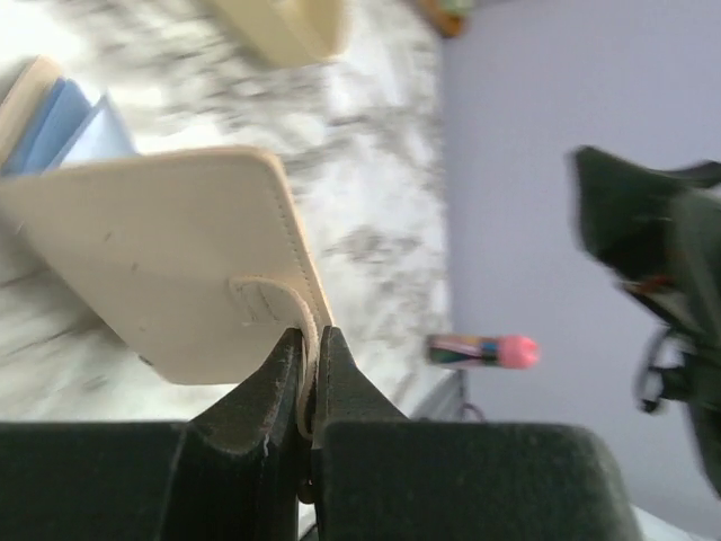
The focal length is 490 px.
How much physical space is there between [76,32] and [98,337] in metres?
0.12

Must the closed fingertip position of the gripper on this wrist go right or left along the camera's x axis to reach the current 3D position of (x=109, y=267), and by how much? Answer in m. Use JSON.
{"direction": "left", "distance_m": 0.061}

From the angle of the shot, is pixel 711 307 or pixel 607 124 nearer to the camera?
pixel 711 307

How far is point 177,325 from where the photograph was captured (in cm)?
15.9

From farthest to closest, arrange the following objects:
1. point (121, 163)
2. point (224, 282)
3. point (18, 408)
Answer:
1. point (18, 408)
2. point (224, 282)
3. point (121, 163)

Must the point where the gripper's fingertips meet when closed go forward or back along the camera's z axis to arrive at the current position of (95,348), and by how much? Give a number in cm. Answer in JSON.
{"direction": "forward", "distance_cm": 4.2}

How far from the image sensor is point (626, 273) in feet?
1.02

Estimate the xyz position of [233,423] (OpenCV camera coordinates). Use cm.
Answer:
(-2.0, 2.4, 7.5)

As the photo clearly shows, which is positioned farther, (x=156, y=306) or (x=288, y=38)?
(x=288, y=38)

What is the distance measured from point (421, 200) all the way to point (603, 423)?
442 millimetres

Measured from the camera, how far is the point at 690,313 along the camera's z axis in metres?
0.25

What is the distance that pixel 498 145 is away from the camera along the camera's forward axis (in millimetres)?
778

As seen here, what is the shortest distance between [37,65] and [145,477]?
7.70 inches

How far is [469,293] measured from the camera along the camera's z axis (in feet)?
2.65

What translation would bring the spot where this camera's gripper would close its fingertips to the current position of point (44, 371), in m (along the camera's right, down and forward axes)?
(-0.100, 0.016, 0.022)

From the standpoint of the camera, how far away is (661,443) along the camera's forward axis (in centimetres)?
71.7

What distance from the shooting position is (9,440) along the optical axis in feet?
0.10

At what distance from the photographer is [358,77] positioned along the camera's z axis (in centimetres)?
46.5

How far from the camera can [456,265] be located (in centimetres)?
81.1

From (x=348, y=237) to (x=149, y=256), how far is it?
0.980 feet

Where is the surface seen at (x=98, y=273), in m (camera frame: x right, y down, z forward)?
(-0.080, 0.001, 0.145)

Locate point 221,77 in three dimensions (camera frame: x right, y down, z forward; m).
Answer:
(-0.079, -0.109, 0.272)

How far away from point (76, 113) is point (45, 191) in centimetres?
6.2

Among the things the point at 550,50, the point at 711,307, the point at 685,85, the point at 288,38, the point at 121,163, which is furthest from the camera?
the point at 550,50

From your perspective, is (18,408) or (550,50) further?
(550,50)

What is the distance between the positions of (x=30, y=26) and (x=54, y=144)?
47 mm

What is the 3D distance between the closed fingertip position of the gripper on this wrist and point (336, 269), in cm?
25.6
